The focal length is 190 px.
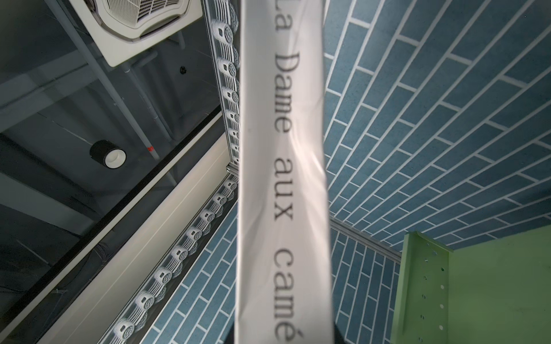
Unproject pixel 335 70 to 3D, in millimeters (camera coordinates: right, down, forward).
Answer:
(113, -212, 398)

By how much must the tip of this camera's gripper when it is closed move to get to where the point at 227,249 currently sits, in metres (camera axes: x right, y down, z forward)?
(-0.199, 0.194, 0.638)

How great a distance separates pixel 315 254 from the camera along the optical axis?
0.067 m

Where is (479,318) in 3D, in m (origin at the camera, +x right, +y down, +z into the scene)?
(0.281, 0.182, 0.271)

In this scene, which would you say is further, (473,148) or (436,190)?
(436,190)

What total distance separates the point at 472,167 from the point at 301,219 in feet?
1.746

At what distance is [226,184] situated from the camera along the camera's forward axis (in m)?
0.872

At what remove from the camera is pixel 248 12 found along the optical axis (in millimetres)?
73

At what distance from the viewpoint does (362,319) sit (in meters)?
0.076

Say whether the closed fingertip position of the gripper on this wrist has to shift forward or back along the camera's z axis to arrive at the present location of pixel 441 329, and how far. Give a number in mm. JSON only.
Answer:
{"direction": "forward", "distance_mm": 212}

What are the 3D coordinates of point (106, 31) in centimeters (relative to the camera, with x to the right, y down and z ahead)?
(-105.3, -84.7, 117.6)

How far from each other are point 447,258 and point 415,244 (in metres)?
0.063

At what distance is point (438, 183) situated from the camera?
1.570 ft

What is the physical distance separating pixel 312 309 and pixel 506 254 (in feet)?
1.252

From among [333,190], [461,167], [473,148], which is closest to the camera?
[473,148]

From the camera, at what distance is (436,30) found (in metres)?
0.292

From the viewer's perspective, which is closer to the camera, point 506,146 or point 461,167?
point 506,146

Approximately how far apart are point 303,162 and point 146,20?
185.4 cm

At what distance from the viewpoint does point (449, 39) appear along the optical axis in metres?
0.293

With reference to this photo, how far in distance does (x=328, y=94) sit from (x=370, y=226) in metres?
0.522

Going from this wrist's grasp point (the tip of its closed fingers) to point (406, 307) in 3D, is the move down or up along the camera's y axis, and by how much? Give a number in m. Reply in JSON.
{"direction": "down", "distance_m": 0.141}

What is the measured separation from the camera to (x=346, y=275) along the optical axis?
74.3 cm

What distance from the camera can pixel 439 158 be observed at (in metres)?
0.433

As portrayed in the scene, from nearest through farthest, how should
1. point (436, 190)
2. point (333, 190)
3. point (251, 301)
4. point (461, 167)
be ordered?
point (251, 301)
point (461, 167)
point (436, 190)
point (333, 190)

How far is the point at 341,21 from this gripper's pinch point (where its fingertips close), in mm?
405

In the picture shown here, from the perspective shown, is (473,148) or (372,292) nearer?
(473,148)

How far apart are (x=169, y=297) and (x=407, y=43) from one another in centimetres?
86.9
